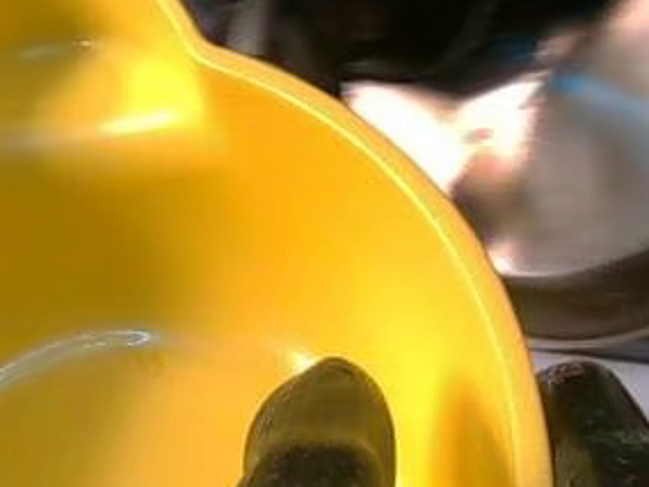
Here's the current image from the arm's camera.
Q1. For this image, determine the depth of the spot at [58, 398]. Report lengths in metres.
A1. 0.157m or so.

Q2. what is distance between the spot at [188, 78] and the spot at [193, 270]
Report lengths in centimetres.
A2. Best guess: 3.2cm.

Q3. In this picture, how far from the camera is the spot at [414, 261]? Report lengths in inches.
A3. That's 4.2in.

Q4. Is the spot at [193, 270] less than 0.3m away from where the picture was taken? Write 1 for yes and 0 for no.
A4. 1

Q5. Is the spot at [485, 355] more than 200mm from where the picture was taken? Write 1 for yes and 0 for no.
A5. 0

